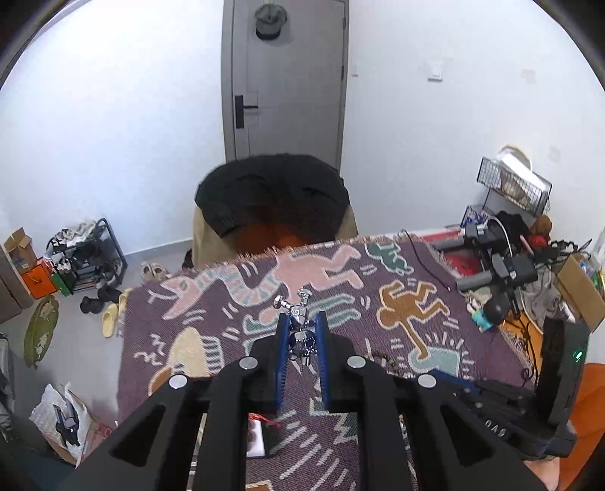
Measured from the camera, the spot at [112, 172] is 113.5 centimetres away.
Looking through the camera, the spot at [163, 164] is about 130.0 centimetres away.
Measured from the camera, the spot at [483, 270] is 46.6 centimetres away.
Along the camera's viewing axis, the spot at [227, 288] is 47.4 centimetres out.
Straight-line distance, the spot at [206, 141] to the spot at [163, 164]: 34.1 centimetres.
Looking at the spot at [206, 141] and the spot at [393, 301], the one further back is the spot at [206, 141].
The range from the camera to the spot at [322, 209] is 69.6 centimetres.
